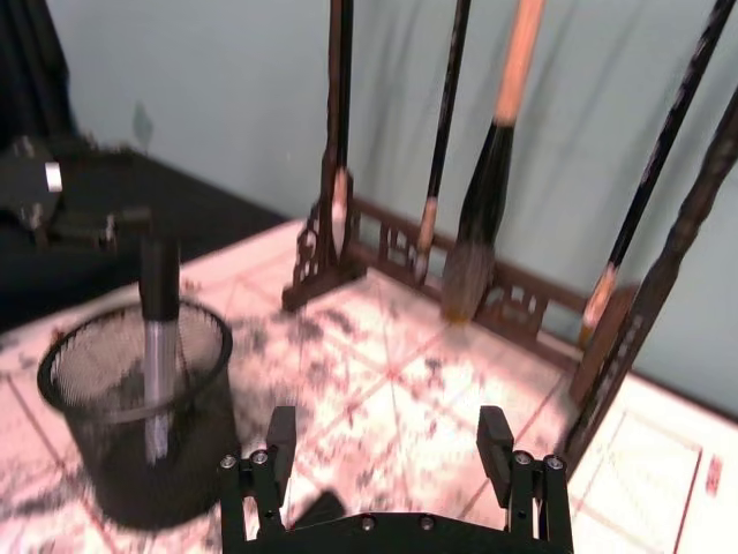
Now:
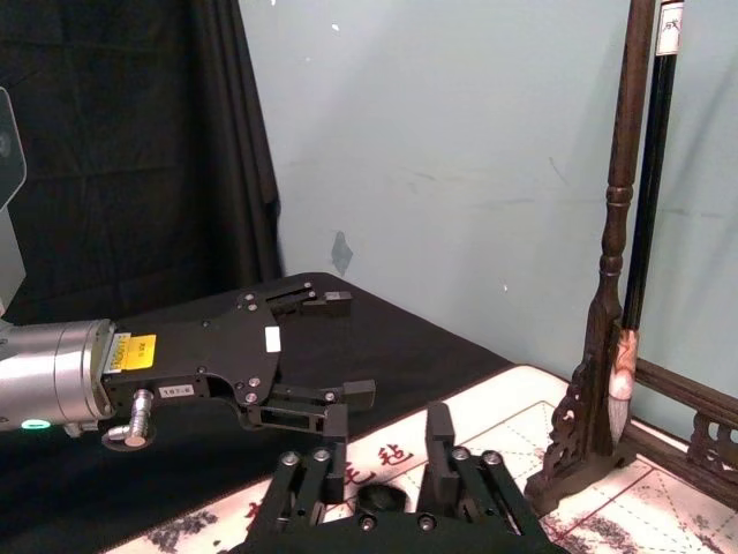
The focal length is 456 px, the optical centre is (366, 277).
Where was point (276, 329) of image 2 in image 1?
[56, 167]
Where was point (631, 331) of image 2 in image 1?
[341, 169]
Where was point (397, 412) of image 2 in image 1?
[191, 256]
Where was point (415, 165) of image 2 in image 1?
[208, 36]
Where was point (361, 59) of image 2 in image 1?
out of view
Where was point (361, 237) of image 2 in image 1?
[161, 108]
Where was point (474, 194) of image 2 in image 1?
[260, 69]
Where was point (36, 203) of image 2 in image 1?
out of view
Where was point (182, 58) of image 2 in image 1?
out of view
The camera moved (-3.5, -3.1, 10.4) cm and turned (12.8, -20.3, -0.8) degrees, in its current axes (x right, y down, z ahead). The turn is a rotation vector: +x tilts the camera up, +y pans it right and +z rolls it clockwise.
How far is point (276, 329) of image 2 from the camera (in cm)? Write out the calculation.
In image 1: (56, 167)
Lens distortion: small
Corrected for the turn = (56, 167) rotated by (-12.8, 20.3, 0.8) degrees = (259, 278)
Parallax in y = 278 - 329 = -51 px
Pixels from centre = 278 - 277 = 1 px
Depth = (focal length * move down - pixels from centre * move ahead) / parallax = (456 * (-3.1) - 1 * 10.4) / (-51) = (-1413.6 - 10.4) / (-51) = -1424 / (-51) = 27.9 cm
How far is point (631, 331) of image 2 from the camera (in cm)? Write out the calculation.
In image 1: (341, 169)
Lens distortion: small
Corrected for the turn = (341, 169) rotated by (-12.8, 20.3, 0.8) degrees = (507, 272)
Parallax in x = 507 - 631 = -124 px
Pixels from centre = 507 - 366 = 141 px
Depth = (focal length * move right - pixels from centre * move ahead) / parallax = (456 * (-3.5) - 141 * 10.4) / (-124) = (-1596 - 1466.4) / (-124) = -3062.4 / (-124) = 24.7 cm
